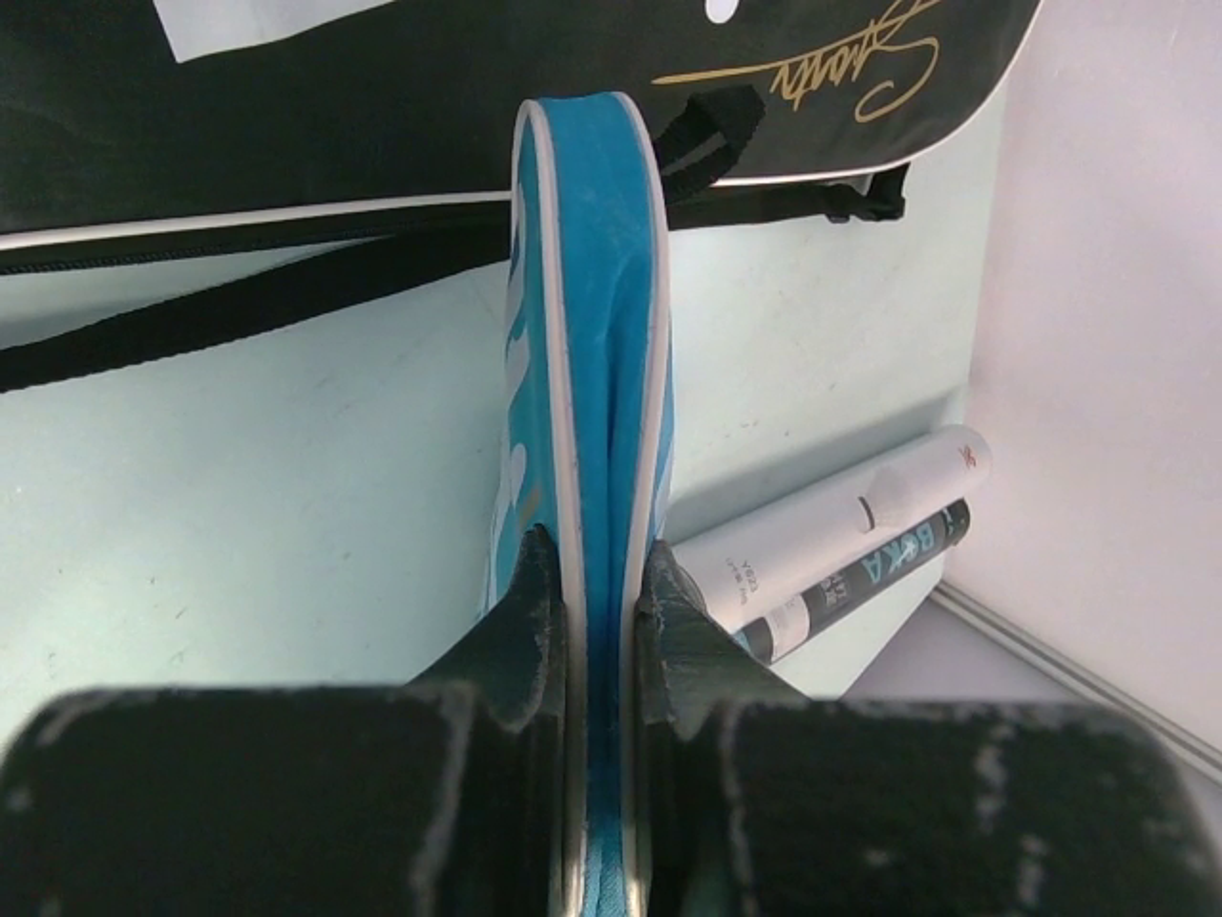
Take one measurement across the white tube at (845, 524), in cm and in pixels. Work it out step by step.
Real size ≈ 6.2 cm
Edges: (820, 481), (862, 554)
Size in pixels = sqrt((862 - 820)^2 + (554 - 481)^2) = 84 px
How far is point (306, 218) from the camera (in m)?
0.224
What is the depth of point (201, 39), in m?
0.172
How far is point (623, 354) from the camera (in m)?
0.121
